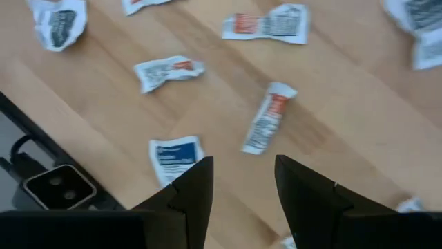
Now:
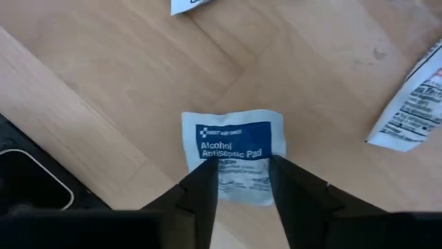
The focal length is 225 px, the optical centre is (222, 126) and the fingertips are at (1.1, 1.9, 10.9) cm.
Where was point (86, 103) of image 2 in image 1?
[105, 138]
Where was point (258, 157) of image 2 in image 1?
[190, 163]
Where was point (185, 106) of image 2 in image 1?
[151, 136]
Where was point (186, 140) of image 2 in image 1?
[151, 155]
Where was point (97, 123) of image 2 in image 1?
[110, 147]
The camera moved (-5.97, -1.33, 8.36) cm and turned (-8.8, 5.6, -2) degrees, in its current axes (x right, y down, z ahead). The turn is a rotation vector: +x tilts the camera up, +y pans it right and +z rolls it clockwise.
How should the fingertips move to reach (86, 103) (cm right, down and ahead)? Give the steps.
In image 1: (105, 138)
Lens distortion: small
Corrected for the turn = (105, 138) rotated by (8.8, -5.6, 2) degrees = (75, 98)
Parallax in x = 75 − 86 = -11 px
Pixels from centre = 75 − 222 = -147 px
Depth = (focal length × move right − pixels from centre × move ahead) / parallax = (225 × (-5.97) − (-147) × 8.36) / (-11) = (-1343.25 − (-1228.92)) / (-11) = -114.33 / (-11) = 10.4 cm
Right of the camera = (x − centre x) × depth / focal length = (86 − 222) × 10.4 / 225 = -6.3 cm
Down from the camera = (y − centre y) × depth / focal length = (103 − 126) × 10.4 / 225 = -1.1 cm
Offset = (right, down, depth) − fingertips = (-6.3, -1.1, 10.4) − (1.1, 1.9, 10.9) = (-7.4, -3.0, -0.5) cm
Between the fingers? no
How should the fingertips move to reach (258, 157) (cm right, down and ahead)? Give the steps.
In image 1: (190, 163)
Lens distortion: small
Corrected for the turn = (190, 163) rotated by (8.8, -5.6, 2) degrees = (167, 127)
Parallax in x = 167 − 258 = -91 px
Pixels from centre = 167 − 222 = -55 px
Depth = (focal length × move right − pixels from centre × move ahead) / parallax = (225 × (-5.97) − (-55) × 8.36) / (-91) = (-1343.25 − (-459.8)) / (-91) = -883.45 / (-91) = 9.7 cm
Right of the camera = (x − centre x) × depth / focal length = (258 − 222) × 9.7 / 225 = 1.6 cm
Down from the camera = (y − centre y) × depth / focal length = (157 − 126) × 9.7 / 225 = 1.3 cm
Offset = (right, down, depth) − fingertips = (1.6, 1.3, 9.7) − (1.1, 1.9, 10.9) = (0.5, -0.6, -1.2) cm
Between the fingers? yes
